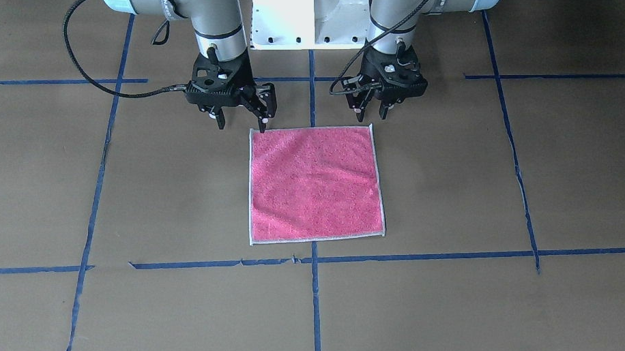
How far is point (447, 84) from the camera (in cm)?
100.8
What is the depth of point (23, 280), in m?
0.796
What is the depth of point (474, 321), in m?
0.805
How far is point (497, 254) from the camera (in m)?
0.850
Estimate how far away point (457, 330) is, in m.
0.794
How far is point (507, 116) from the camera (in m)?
0.978
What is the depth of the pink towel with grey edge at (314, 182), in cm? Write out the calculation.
Real size ≈ 24.5 cm
Edges: (250, 187), (379, 178)
Apparent size = √((379 - 250)² + (187 - 178)²) = 129 px
Focal length ≈ 470 px
Depth = focal length · real size / apparent size = 470 · 24.5 / 129 = 89.3 cm
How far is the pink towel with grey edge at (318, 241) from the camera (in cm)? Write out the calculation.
Real size ≈ 23.5 cm
Edges: (253, 246), (383, 236)
Apparent size = √((383 - 253)² + (246 - 236)²) = 130 px
Depth = focal length · real size / apparent size = 470 · 23.5 / 130 = 85.0 cm
